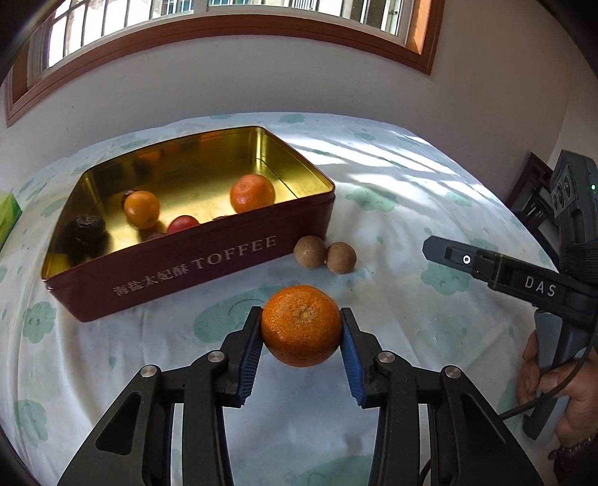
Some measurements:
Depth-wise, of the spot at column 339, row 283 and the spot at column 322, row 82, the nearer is the spot at column 339, row 283.
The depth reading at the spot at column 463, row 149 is 840 millimeters.
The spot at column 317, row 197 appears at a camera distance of 156 millimeters.
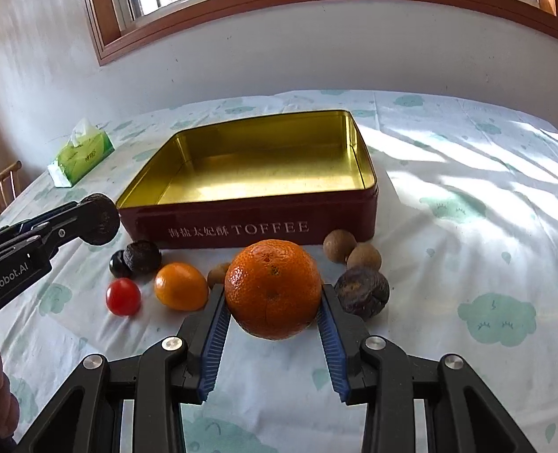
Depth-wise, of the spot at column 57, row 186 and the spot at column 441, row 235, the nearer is the spot at column 441, row 235.
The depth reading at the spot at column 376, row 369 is 68 millimeters.
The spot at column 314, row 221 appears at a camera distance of 204 millimeters.
